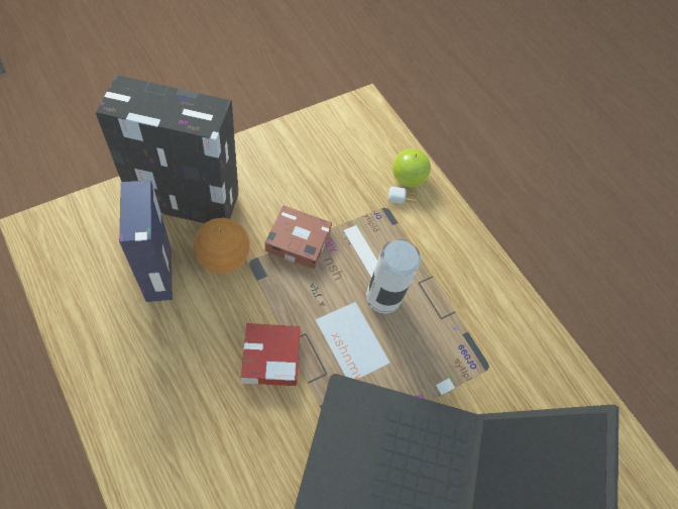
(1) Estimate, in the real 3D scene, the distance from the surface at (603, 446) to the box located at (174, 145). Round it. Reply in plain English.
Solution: In the real scene, the surface at (603, 446) and the box located at (174, 145) are separated by 24 inches, point to point.
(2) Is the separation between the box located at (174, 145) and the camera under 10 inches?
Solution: no
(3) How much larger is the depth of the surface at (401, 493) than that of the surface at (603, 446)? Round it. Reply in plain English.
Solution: Depth-wise, the surface at (401, 493) exceeds the surface at (603, 446) by 4 inches.
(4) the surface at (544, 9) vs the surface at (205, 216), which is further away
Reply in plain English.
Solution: Of the surface at (544, 9) and the surface at (205, 216), the more distant from the viewpoint is the surface at (544, 9).
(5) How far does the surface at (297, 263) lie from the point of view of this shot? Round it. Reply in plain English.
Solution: The distance from the camera to the surface at (297, 263) is 34 inches.
